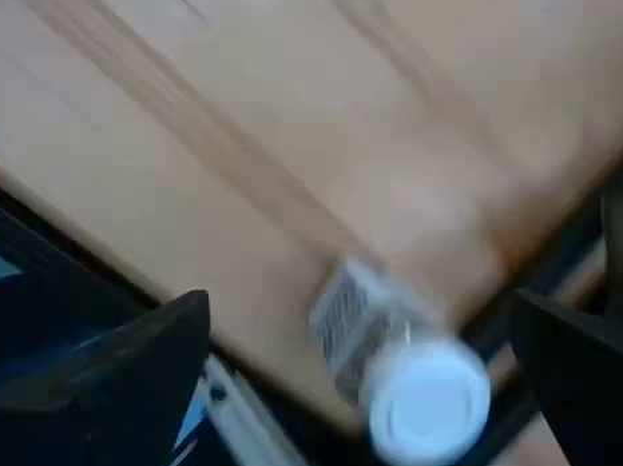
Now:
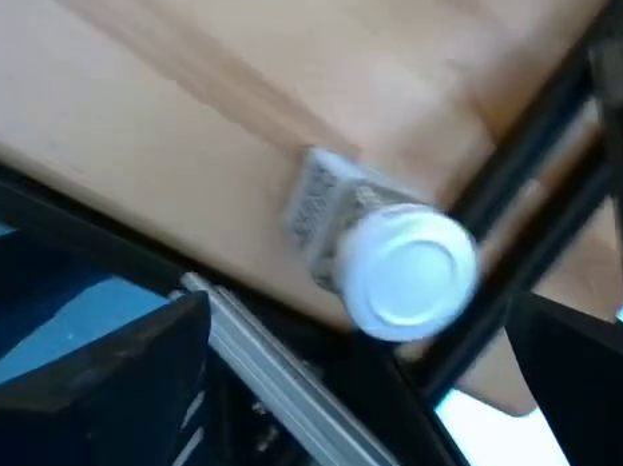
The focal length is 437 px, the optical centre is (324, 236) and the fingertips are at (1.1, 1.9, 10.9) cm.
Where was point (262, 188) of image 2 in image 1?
[291, 287]
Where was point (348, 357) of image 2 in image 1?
out of view
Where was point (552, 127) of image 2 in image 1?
[564, 266]
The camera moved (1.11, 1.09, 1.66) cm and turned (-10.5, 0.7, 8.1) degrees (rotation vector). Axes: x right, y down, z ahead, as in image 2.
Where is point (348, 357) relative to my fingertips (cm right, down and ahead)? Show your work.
Match in image 1: out of view, so can't triangulate
Depth by eye: about 25.3 cm
Right of the camera = (x - centre x) * depth / focal length = (348 - 324) * 25.3 / 437 = 1.4 cm
Down from the camera = (y - centre y) * depth / focal length = (357 - 236) * 25.3 / 437 = 7.0 cm
Offset = (right, down, depth) - fingertips = (1.4, 7.0, 25.3) - (1.1, 1.9, 10.9) = (0.3, 5.1, 14.4) cm
If I closed now, would that point be between the fingertips? no
